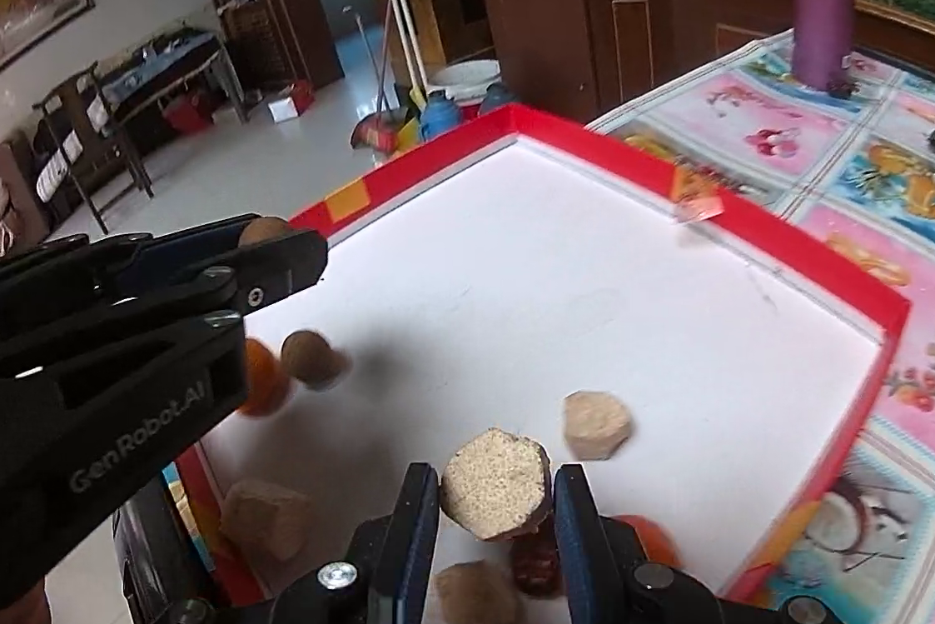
The side of the image the purple bottle must move toward to reach the beige speckled chunk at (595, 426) is the left.
the beige speckled chunk is the destination; in depth from the camera, the purple bottle goes closer
For the beige speckled chunk versus the purple bottle in the camera frame, the vertical direction is down.
